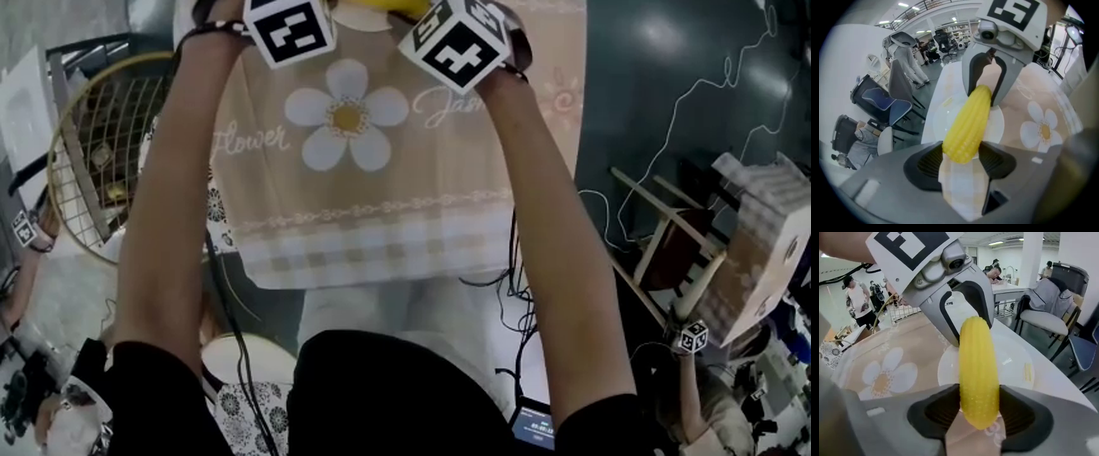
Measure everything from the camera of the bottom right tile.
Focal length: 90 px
Given point (1061, 361) and point (913, 296), the farther one from the lens is point (1061, 361).
Point (1047, 283) appears at a camera distance of 21.8 inches.
Along the viewing axis, point (995, 285) lies beyond point (1057, 333) by 31.1 inches.
The distance from the camera to point (980, 411) comes out to 3.3 inches.
